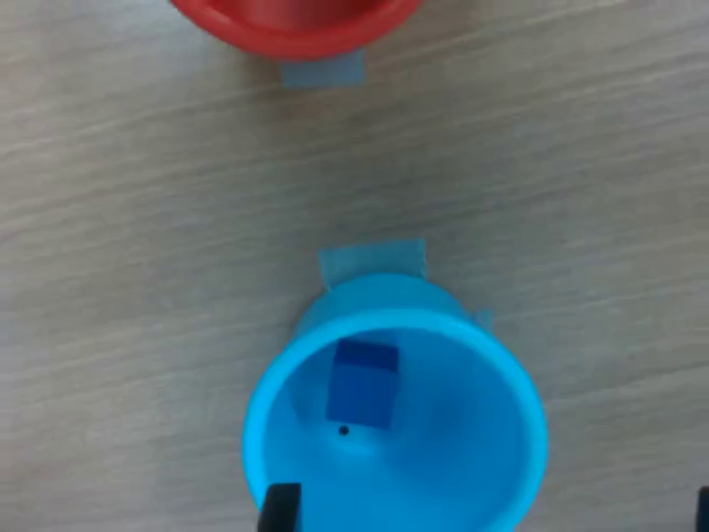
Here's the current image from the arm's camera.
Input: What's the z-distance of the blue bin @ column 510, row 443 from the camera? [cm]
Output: 23.7
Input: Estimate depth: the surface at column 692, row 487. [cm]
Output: 31.0
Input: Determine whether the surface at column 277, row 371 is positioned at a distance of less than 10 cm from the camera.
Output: No
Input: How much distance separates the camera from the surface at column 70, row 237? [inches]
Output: 11.0
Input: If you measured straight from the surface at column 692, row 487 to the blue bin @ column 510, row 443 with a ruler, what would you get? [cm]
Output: 12.9
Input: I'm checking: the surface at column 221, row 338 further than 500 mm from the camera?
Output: No
